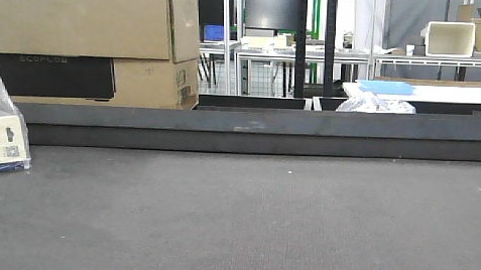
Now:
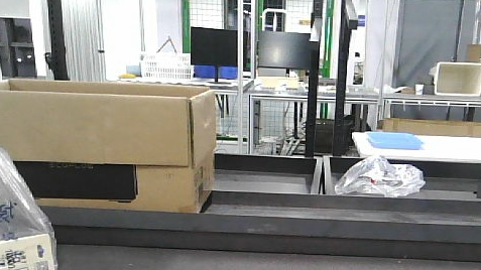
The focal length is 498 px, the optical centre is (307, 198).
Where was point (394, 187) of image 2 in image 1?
hidden
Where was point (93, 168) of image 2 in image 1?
[67, 62]
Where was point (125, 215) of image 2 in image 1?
[102, 111]
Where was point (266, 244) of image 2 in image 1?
[254, 144]
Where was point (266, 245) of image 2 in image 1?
[254, 145]
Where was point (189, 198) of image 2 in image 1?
[171, 97]
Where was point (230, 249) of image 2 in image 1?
[216, 150]
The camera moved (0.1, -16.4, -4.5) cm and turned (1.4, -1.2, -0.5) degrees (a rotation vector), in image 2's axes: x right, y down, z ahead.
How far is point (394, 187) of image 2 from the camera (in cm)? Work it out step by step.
In image 1: hidden, so can't triangulate
Depth by eye ≈ 149.0 cm
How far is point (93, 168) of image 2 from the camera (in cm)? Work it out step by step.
In image 1: (67, 62)
Lens distortion: small
With the camera's turn undone = (67, 62) rotated by (-1.4, 1.2, 0.5) degrees = (82, 74)
Shift in y = 74 - 168 = -94 px
Pixels from centre = 74 - 198 = -124 px
Depth = (focal length * move down - pixels from centre * move ahead) / shift = (498 * (-16.4) - (-124) * (-4.5)) / (-94) = (-8167.2 - 558) / (-94) = -8725.2 / (-94) = 92.8 cm
